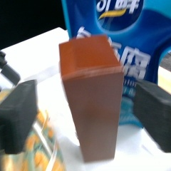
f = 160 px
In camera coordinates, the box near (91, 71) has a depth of 11.8 centimeters.
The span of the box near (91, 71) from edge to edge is 4.7 centimeters.
